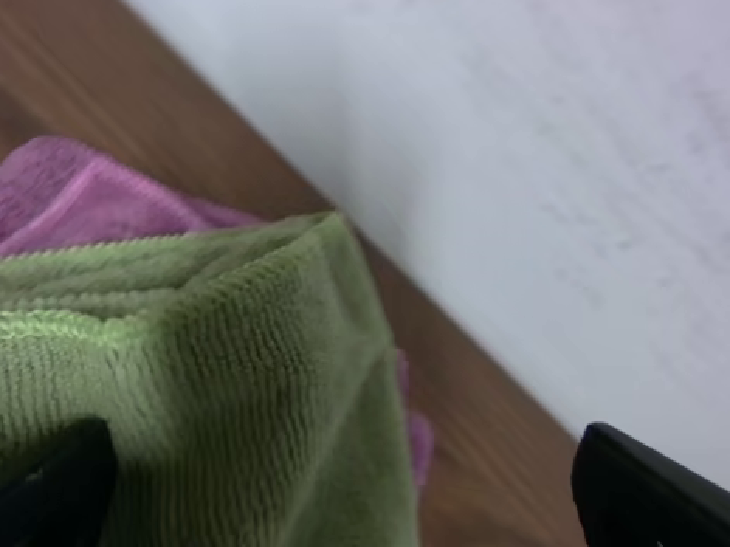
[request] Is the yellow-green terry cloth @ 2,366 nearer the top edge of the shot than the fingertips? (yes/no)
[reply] yes
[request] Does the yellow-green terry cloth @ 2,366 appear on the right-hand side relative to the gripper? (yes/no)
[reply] no
